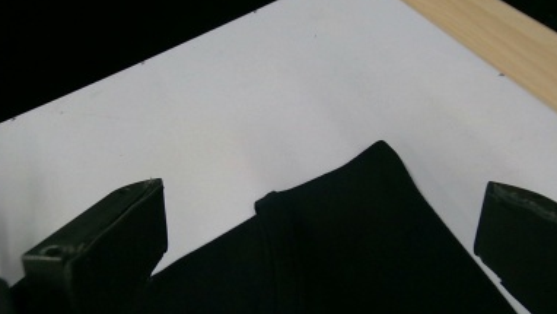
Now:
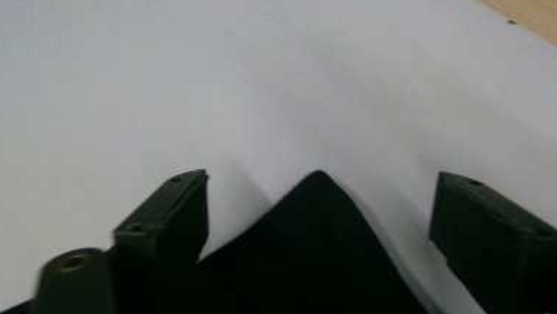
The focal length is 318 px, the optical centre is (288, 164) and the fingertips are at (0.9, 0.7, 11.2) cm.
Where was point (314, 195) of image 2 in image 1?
[375, 154]
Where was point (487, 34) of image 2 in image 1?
[483, 80]
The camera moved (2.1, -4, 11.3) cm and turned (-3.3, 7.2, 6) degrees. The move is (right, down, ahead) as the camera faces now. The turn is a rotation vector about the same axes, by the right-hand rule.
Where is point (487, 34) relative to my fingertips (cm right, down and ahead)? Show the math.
In image 1: (483, 80)
Lens distortion: small
Without the rotation = (483, 80) rotated by (3.3, -7.2, -6) degrees = (425, 49)
Parallax in x = 425 - 487 = -62 px
Pixels from centre = 425 - 288 = 137 px
Depth = (focal length · move right - pixels from centre · move ahead) / parallax = (318 · 2.1 - 137 · 11.3) / (-62) = (667.8 - 1548.1) / (-62) = -880.3 / (-62) = 14.2 cm
Right of the camera = (x - centre x) · depth / focal length = (487 - 288) · 14.2 / 318 = 8.9 cm
Down from the camera = (y - centre y) · depth / focal length = (34 - 164) · 14.2 / 318 = -5.8 cm
From the fingertips = (right, down, depth) - fingertips = (8.9, -5.8, 14.2) - (0.9, 0.7, 11.2) = (8.0, -6.5, 3.0) cm
Between the fingers? no
